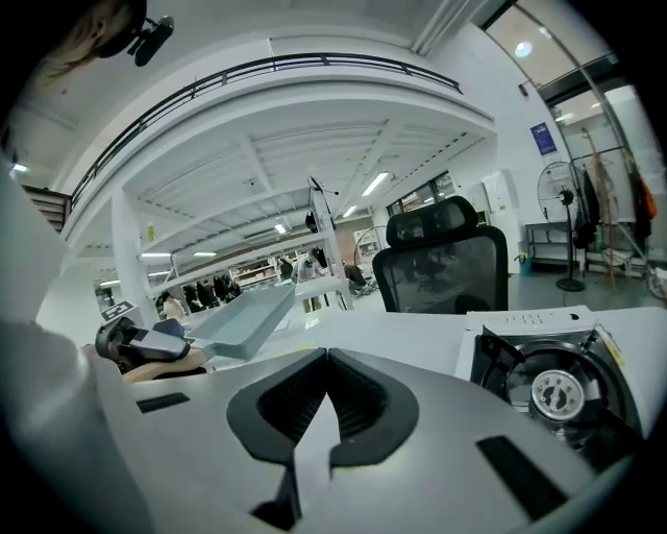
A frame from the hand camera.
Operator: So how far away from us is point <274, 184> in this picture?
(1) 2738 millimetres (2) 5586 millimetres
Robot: 1
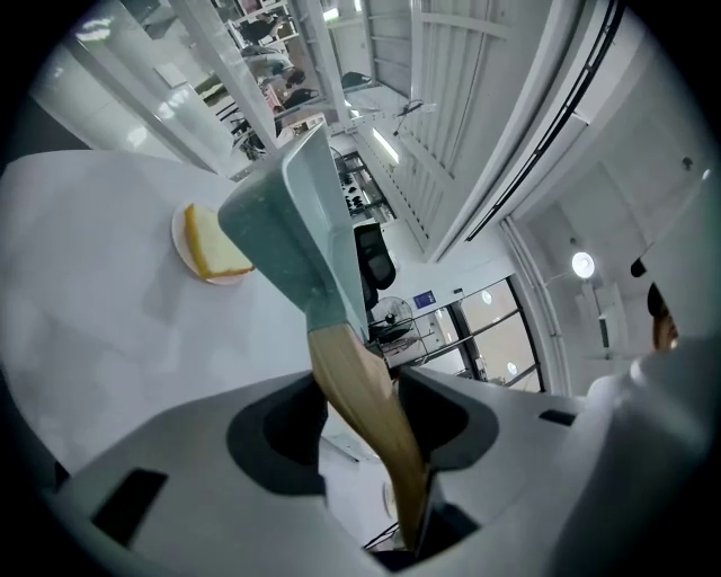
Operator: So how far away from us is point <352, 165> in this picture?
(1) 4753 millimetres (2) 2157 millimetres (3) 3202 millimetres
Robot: 1
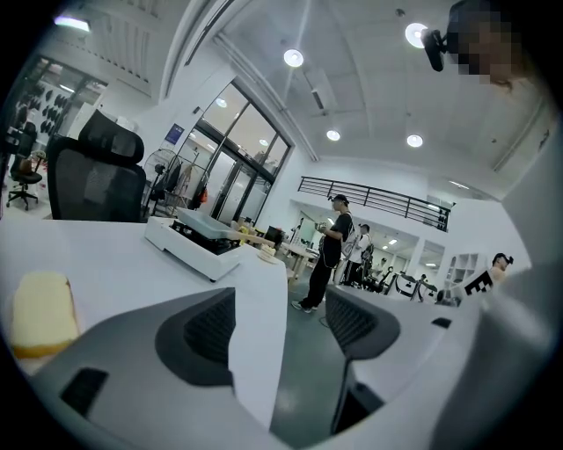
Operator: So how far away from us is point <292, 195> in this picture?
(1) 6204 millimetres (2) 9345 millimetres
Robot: 1
